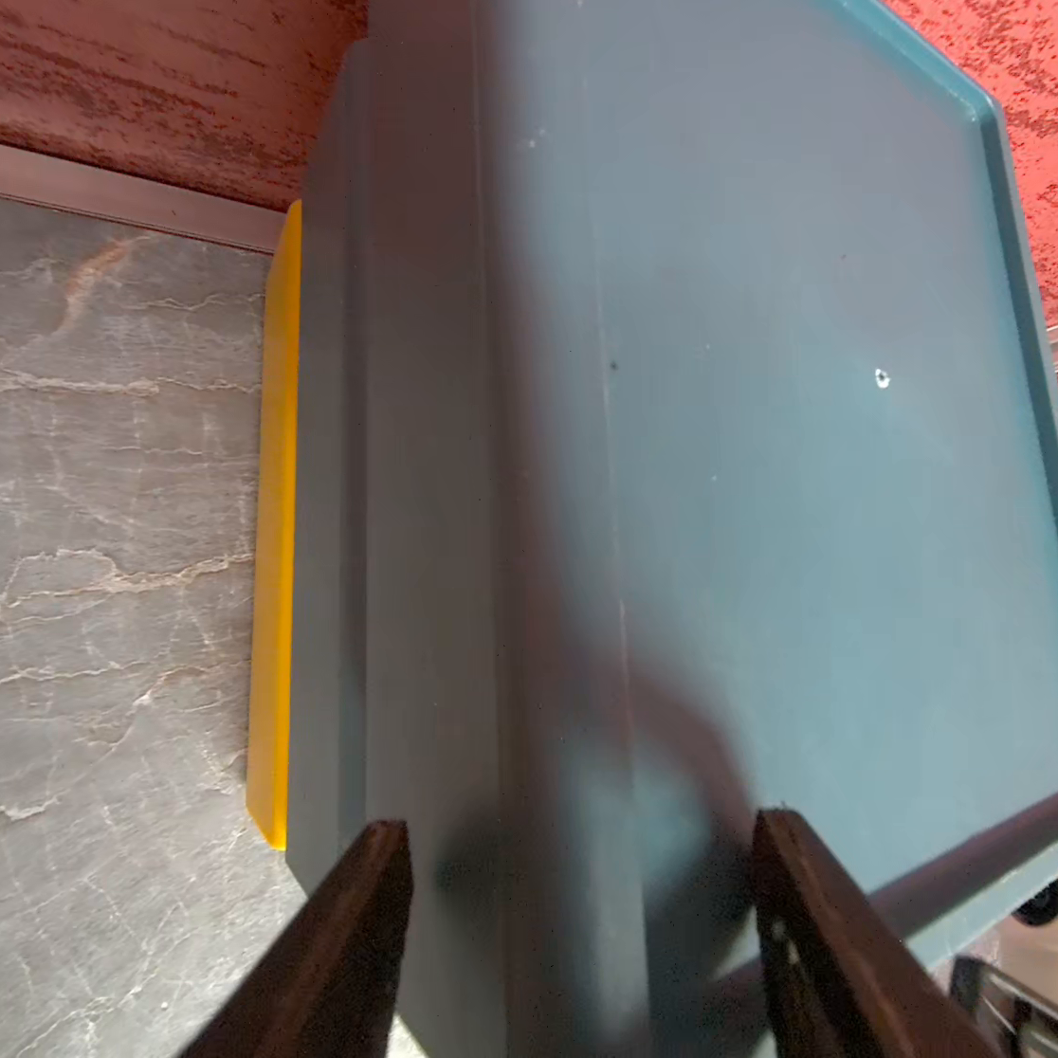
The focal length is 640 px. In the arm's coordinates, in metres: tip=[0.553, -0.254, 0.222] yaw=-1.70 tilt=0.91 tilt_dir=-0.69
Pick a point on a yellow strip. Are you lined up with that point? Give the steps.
Yellow strip: pixel (269, 696)
Spot straight below the gripper: (582, 846)
Error right in the picture ≈ -0.019 m
Error up in the picture ≈ 0.017 m
Picture right, in the arm's axes = (cos(yaw), sin(yaw)) = (cos(-1.70), sin(-1.70)) = (-0.129, -0.992)
Picture up, in the arm's axes = (-sin(yaw), cos(yaw)) = (0.992, -0.129)
Move = error right × picture right + error up × picture up = -0.019 × (-0.129, -0.992) + 0.017 × (0.992, -0.129) = (0.019, 0.017) m
Target = tip + move = (0.553, -0.254) + (0.019, 0.017) = (0.572, -0.237) m
Length of the move = √(0.019² + 0.017²) = 0.025 m
Lined up (within 0.02 m)? 0.025 ≥ 0.02, so no
